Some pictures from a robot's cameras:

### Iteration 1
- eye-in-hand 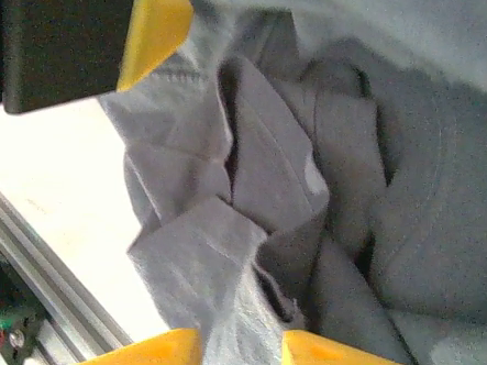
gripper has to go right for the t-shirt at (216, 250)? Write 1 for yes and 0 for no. 0

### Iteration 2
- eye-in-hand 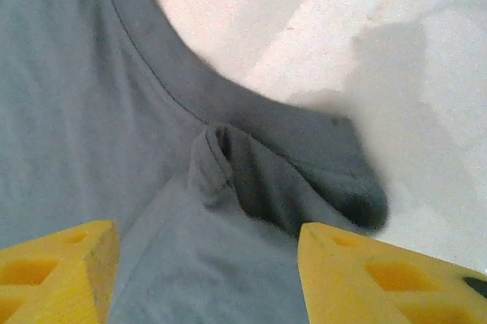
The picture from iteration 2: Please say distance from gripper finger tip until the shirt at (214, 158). Around 6.0 cm, I'd say.
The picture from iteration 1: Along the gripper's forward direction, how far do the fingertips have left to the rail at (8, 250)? 27.5 cm from the fingertips.
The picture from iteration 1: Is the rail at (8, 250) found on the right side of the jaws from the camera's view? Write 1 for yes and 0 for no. 0
